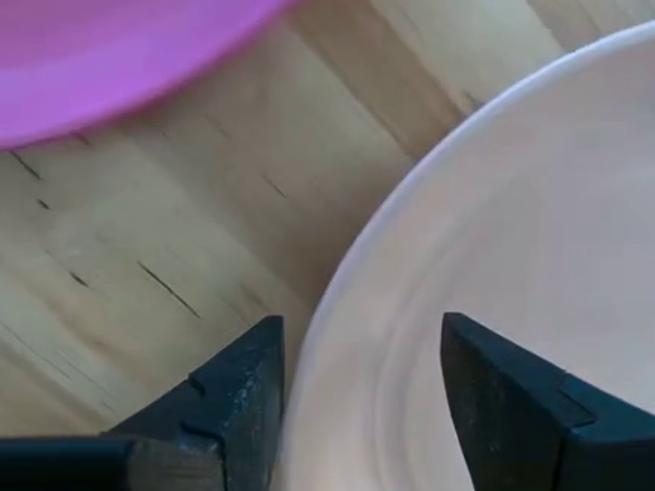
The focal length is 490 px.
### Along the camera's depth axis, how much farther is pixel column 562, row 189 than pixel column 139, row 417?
Close to 6.1 centimetres.

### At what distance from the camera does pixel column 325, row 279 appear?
12.6 centimetres.

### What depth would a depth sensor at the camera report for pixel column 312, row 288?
12.6 centimetres.

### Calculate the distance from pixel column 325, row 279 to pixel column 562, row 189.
Around 6.3 centimetres.

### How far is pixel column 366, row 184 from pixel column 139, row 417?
The distance is about 7.9 centimetres.

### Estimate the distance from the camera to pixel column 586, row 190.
It's about 12.4 centimetres away.

